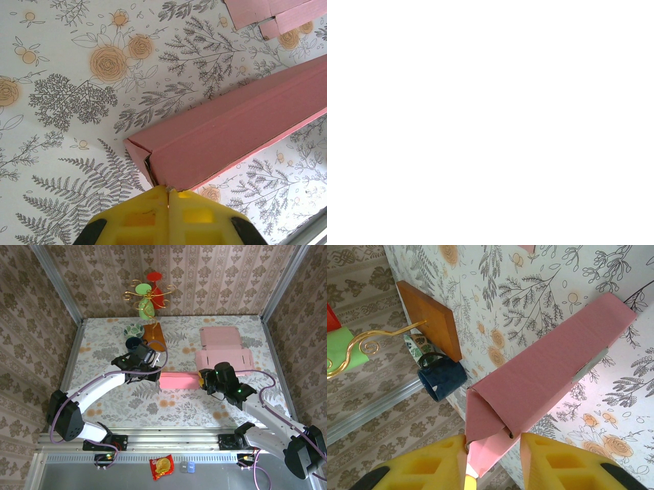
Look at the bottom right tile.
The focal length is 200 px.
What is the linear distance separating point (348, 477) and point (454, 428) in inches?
15.70

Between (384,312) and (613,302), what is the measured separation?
2.017ft

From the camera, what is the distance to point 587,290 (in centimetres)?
15.9

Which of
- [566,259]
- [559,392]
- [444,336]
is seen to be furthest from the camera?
[444,336]

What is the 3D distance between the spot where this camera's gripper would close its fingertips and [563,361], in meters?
0.054

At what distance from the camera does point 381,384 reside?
2.580 ft

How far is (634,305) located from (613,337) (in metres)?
0.038

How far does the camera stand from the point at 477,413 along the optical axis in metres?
0.087

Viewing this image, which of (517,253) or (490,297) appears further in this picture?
(490,297)

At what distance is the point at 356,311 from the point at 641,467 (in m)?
0.667

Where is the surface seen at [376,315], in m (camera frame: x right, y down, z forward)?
(-0.338, -0.151, 0.577)

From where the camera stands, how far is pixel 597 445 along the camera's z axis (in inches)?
9.75

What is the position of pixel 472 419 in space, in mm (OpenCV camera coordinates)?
(-8, 23, 86)

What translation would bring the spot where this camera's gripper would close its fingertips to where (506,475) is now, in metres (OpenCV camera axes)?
(0.054, 0.370, 0.653)

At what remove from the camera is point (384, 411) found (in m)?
0.842

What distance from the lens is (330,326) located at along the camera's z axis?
39.6 cm

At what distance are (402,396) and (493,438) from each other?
0.877 m

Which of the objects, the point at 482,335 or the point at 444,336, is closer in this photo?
the point at 482,335

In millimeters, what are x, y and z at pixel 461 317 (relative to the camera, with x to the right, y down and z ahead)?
(-52, -87, 344)

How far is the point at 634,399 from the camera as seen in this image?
17.7 cm

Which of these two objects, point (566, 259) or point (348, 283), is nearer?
point (566, 259)

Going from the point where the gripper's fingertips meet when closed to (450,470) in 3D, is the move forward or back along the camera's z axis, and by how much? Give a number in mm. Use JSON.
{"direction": "back", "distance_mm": 32}

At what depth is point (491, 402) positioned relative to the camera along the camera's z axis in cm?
8.7

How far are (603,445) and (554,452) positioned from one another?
0.693 ft

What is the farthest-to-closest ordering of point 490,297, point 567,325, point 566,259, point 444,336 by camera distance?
point 444,336 > point 490,297 > point 566,259 > point 567,325

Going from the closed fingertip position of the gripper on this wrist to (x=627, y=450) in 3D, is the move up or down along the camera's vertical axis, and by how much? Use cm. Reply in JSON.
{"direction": "down", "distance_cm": 5.6}

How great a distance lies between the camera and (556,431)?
0.997 feet
